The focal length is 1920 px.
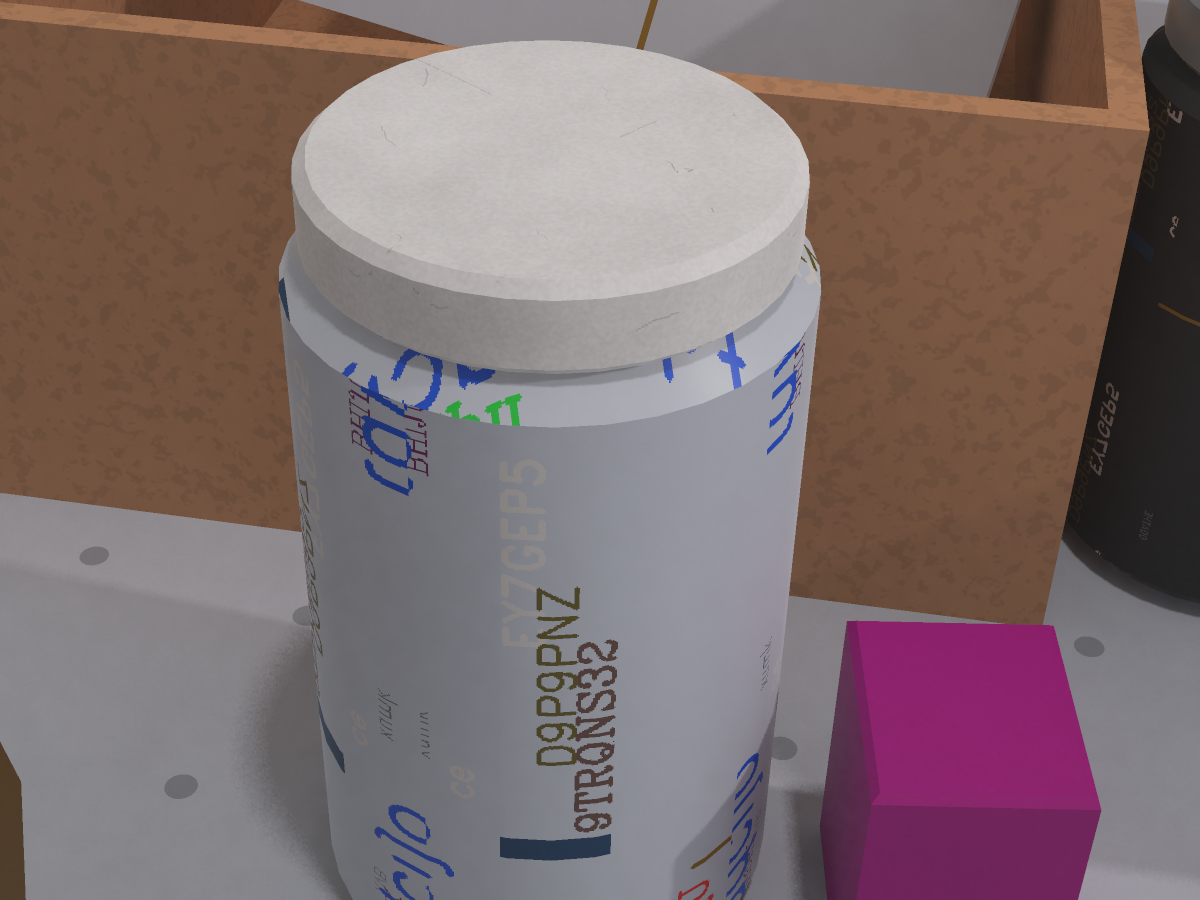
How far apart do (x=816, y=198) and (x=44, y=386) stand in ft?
0.581

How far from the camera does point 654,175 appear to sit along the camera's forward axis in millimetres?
272

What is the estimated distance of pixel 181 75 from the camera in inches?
14.57

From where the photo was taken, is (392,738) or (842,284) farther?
(842,284)

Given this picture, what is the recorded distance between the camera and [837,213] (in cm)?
36.3

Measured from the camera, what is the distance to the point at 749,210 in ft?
0.867

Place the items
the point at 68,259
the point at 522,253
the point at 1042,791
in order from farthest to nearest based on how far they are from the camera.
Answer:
the point at 68,259 > the point at 1042,791 > the point at 522,253

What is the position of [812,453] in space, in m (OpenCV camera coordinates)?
(0.044, 0.001, 0.398)

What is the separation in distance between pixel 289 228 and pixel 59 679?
10.5 centimetres

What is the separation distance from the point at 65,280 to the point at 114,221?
21 mm

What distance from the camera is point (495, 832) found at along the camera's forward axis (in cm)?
30.7

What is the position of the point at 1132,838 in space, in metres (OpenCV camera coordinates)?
(0.102, 0.074, 0.369)

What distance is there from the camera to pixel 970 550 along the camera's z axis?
0.406m

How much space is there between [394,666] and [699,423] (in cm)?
6.5

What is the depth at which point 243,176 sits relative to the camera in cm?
38.1

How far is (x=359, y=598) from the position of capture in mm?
291

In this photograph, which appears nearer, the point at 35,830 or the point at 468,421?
the point at 468,421
